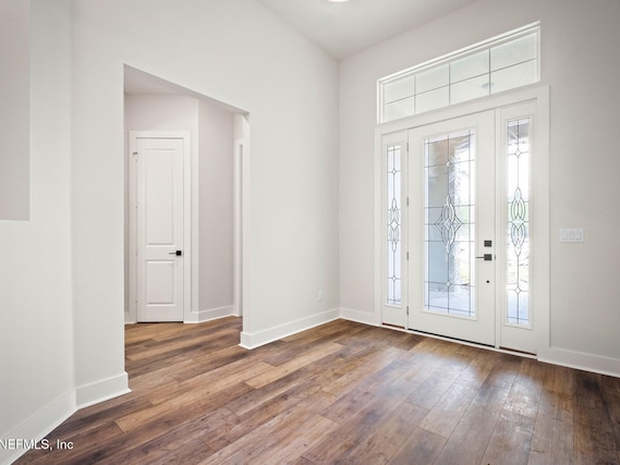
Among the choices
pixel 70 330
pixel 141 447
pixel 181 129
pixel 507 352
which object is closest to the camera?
pixel 141 447

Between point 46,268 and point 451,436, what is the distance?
2.69 metres

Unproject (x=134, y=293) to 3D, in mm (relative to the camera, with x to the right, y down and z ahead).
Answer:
(-2469, 856, 4290)

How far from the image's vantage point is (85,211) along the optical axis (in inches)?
85.2

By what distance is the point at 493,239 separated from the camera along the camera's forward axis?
129 inches

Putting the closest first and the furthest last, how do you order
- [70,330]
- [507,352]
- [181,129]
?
[70,330] → [507,352] → [181,129]

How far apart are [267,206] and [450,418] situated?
2.52 m

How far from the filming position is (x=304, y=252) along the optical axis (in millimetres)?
3978

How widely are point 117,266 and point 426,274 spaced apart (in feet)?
10.5

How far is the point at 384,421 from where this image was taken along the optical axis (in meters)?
2.01

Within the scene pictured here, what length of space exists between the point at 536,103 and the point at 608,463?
9.39 ft

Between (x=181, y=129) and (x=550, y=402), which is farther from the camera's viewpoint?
(x=181, y=129)

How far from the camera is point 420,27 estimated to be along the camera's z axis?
3.77 m

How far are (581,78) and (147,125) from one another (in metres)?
4.99

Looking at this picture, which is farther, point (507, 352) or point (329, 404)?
point (507, 352)

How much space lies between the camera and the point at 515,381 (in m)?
2.57

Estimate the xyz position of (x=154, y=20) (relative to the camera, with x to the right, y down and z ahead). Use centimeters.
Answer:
(-127, -173, 249)

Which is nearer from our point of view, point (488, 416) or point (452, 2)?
point (488, 416)

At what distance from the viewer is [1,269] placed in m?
1.59

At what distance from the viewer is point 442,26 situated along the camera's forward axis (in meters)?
3.61

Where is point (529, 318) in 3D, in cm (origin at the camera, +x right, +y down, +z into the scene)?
(214, 84, 309)

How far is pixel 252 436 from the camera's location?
1.85 metres

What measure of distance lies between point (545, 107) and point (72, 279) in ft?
13.9
